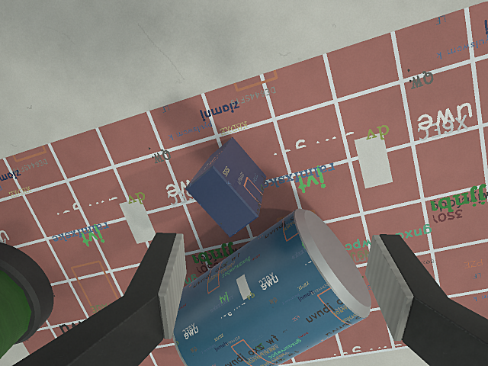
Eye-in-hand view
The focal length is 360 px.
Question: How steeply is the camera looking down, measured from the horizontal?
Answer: Approximately 69°.

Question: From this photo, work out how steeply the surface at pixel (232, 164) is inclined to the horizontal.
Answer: Approximately 90°.

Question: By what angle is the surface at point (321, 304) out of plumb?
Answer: Approximately 88°.

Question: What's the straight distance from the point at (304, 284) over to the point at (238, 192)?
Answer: Approximately 0.060 meters.

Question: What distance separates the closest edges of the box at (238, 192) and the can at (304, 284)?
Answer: Approximately 0.021 meters.

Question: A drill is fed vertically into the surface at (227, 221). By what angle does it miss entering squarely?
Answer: Approximately 0°.

